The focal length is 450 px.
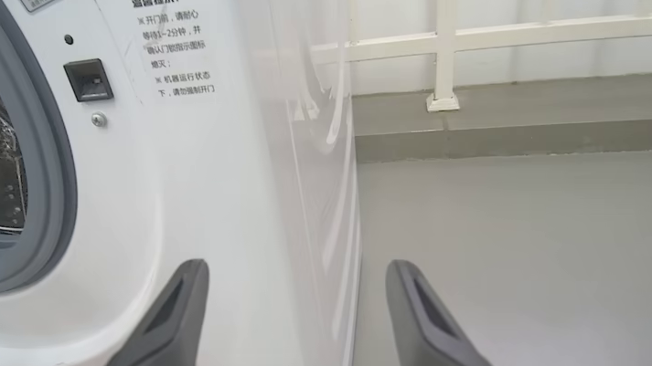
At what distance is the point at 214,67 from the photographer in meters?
0.22

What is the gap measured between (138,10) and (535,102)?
1.19 m

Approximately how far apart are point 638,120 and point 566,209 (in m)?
0.32

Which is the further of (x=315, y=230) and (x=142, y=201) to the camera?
(x=315, y=230)

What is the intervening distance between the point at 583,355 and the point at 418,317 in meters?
0.68

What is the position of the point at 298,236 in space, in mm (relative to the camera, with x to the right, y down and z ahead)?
(-19, 37, 306)

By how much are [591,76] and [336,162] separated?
111.4 centimetres

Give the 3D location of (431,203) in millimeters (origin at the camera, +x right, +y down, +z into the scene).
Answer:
(226, 48, 1000)

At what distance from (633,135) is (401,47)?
1.873 ft

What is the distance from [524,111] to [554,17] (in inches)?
9.21

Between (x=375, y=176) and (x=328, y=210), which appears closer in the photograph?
(x=328, y=210)

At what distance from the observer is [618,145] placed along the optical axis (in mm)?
1101

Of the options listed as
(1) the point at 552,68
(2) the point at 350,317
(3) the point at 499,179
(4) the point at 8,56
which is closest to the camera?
(4) the point at 8,56

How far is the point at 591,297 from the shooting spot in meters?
0.72

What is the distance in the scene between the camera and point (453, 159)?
1.17 meters

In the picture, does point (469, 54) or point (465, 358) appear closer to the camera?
point (465, 358)

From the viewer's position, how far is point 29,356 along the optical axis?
39.0 centimetres

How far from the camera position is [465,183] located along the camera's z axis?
1.06 m

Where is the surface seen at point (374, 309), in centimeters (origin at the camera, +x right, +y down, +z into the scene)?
(8.0, 21.1, 73.5)

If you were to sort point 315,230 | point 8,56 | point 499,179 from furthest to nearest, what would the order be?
point 499,179, point 315,230, point 8,56

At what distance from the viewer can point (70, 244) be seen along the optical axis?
1.059ft

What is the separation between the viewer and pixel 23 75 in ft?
0.83

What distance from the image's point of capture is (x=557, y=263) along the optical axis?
80.1cm
